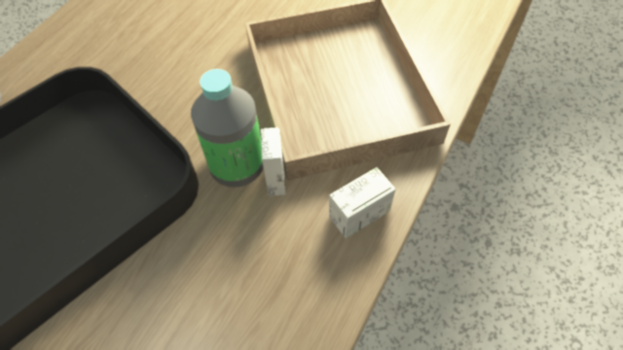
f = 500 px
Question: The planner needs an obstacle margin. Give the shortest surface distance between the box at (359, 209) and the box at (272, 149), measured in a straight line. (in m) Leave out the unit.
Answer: 0.059

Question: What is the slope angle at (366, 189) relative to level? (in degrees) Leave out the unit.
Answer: 0

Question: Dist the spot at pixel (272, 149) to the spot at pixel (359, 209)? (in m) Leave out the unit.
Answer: 0.113

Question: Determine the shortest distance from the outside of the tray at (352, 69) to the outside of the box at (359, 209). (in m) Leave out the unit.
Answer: 0.041

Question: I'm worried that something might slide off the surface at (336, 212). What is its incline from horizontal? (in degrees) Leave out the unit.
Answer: 89

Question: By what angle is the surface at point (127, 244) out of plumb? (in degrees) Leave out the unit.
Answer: 0

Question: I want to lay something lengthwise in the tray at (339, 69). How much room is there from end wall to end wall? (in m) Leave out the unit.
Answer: 0.235

